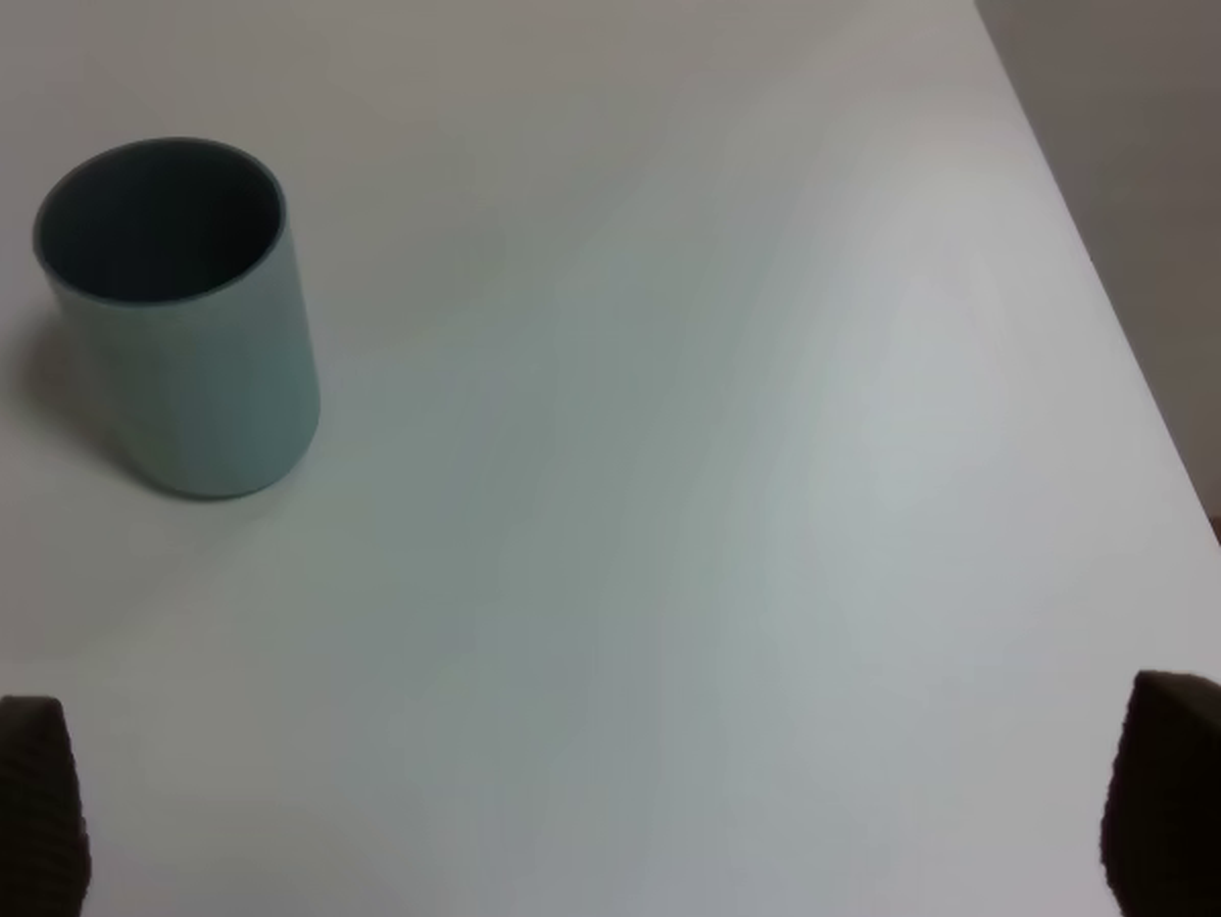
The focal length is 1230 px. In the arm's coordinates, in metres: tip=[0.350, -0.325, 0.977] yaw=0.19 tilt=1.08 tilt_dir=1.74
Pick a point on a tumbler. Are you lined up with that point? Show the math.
Tumbler: at (182, 307)
Going straight down, the gripper lands: below the picture
Error right in the picture ≈ -0.095 m
Error up in the picture ≈ 0.181 m
Picture right, in the arm's axes = (cos(yaw), sin(yaw)) = (cos(0.19), sin(0.19)) = (0.982, 0.189)
Picture up, in the arm's axes = (-sin(yaw), cos(yaw)) = (-0.189, 0.982)
Move = error right * picture right + error up * picture up = -0.095 * (0.982, 0.189) + 0.181 * (-0.189, 0.982) = (-0.127, 0.160) m
Goal = tip + move = (0.350, -0.325) + (-0.127, 0.160) = (0.223, -0.165) m
Length of the move = sqrt((-0.127)^2 + 0.160^2) = 0.204 m
Lined up (within 0.02 m)? 0.204 >= 0.02, so no
